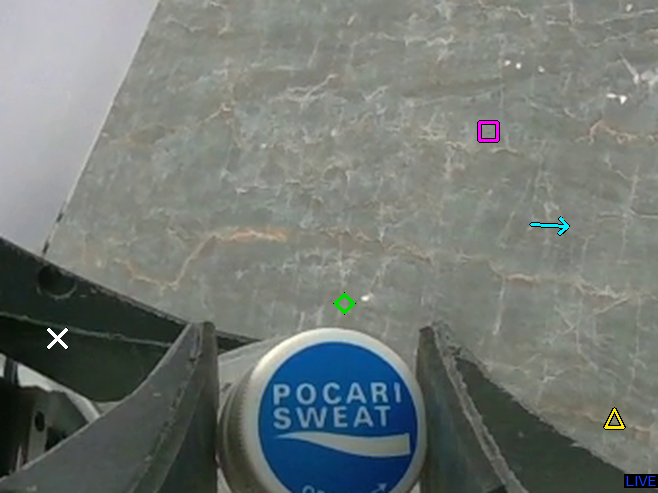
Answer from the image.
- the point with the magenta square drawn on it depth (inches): 15
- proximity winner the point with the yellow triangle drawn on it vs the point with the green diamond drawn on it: point with the yellow triangle drawn on it
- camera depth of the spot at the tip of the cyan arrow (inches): 13
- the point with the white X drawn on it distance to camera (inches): 8
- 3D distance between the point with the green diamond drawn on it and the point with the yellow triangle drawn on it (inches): 6
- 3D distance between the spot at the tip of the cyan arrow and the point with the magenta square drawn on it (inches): 3
